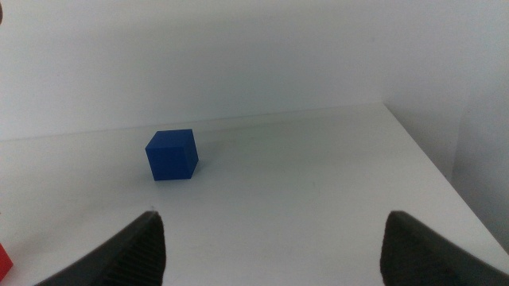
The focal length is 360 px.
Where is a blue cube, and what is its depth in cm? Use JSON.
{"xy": [170, 149], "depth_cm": 46.3}
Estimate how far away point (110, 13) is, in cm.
58.1
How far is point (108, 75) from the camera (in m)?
0.63
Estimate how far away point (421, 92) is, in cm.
65.2
